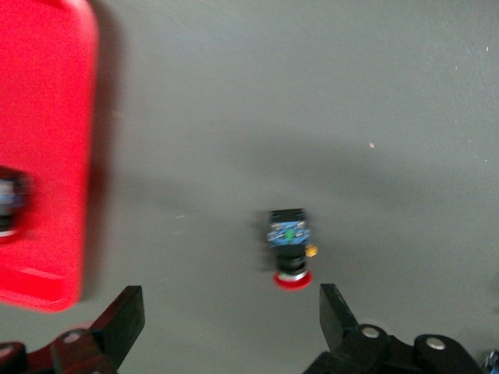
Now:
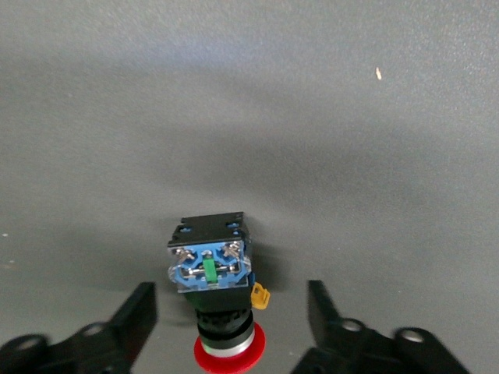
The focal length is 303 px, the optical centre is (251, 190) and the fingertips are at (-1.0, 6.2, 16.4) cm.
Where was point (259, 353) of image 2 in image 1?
[308, 281]
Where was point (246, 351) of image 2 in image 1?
[301, 279]
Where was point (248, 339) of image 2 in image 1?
[302, 273]
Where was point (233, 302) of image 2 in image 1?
[297, 252]
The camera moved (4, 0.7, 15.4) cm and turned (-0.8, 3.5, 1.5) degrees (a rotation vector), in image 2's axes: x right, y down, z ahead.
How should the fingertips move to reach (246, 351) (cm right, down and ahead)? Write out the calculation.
Same point in image 1: (301, 279)
Lens distortion: small
Without the rotation = (301, 279) rotated by (0.8, -3.5, -1.5) degrees = (284, 273)
Shift in y = 273 − 351 = -78 px
Pixels from centre = 273 − 190 = 83 px
Depth = (focal length × move down − pixels from centre × move ahead) ÷ shift = (303 × 0.7 − 83 × 15.4) ÷ (-78) = (212.1 − 1278.2) ÷ (-78) = -1066.1 ÷ (-78) = 13.7 cm
Right of the camera = (x − centre x) × depth ÷ focal length = (246 − 251) × 13.7 ÷ 303 = -0.2 cm
Down from the camera = (y − centre y) × depth ÷ focal length = (351 − 190) × 13.7 ÷ 303 = 7.3 cm
Offset = (right, down, depth) − fingertips = (-0.2, 7.3, 13.7) − (-1.0, 6.2, 16.4) = (0.8, 1.1, -2.7) cm
Would the fingertips close on that exact spot? maybe
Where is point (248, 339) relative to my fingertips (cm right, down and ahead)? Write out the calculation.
Same point in image 1: (302, 273)
Lens distortion: small
Without the rotation = (302, 273) rotated by (0.8, -3.5, -1.5) degrees = (285, 267)
Shift in y = 267 − 339 = -72 px
Pixels from centre = 267 − 190 = 77 px
Depth = (focal length × move down − pixels from centre × move ahead) ÷ shift = (303 × 0.7 − 77 × 15.4) ÷ (-72) = (212.1 − 1185.8) ÷ (-72) = -973.7 ÷ (-72) = 13.5 cm
Right of the camera = (x − centre x) × depth ÷ focal length = (248 − 251) × 13.5 ÷ 303 = -0.1 cm
Down from the camera = (y − centre y) × depth ÷ focal length = (339 − 190) × 13.5 ÷ 303 = 6.6 cm
Offset = (right, down, depth) − fingertips = (-0.1, 6.6, 13.5) − (-1.0, 6.2, 16.4) = (0.9, 0.4, -2.9) cm
Would the fingertips close on that exact spot? maybe
